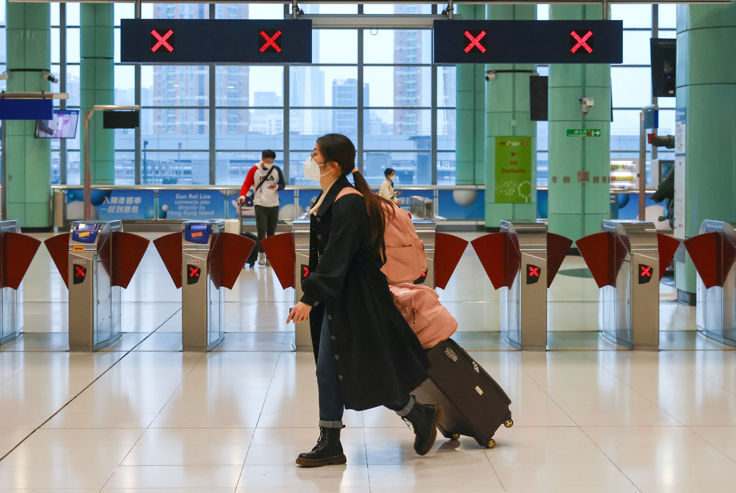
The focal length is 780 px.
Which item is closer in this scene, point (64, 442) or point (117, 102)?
point (64, 442)

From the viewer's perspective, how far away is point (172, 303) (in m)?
8.34

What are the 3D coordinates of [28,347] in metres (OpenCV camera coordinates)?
(-2.64, 0.79, 6.09)

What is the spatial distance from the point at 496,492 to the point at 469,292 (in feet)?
20.0

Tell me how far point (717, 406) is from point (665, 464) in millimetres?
1177

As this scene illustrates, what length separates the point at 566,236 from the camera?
13406 millimetres

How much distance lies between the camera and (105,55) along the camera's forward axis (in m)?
19.8

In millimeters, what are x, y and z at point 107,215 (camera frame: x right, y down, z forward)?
(-6526, -789, 19656)

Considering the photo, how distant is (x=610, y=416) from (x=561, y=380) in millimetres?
844

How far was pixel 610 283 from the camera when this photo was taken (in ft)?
21.2

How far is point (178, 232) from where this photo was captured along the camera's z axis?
642 centimetres

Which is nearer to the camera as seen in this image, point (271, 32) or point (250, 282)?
point (271, 32)

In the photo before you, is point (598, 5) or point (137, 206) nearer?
point (598, 5)

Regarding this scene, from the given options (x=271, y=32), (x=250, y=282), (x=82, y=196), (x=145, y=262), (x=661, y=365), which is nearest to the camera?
(x=661, y=365)

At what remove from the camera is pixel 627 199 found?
65.0 ft

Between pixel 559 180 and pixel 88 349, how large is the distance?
30.3ft

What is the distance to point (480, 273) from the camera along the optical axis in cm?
1115

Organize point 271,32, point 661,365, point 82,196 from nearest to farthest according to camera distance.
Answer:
point 661,365 < point 271,32 < point 82,196

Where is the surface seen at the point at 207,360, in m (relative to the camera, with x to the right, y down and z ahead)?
(-1.17, 0.84, 5.75)

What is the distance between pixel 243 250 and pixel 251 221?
14.4 metres

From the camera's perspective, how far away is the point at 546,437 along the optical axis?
3955mm

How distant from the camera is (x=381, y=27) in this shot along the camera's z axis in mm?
7477

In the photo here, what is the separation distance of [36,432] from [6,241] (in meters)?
2.90
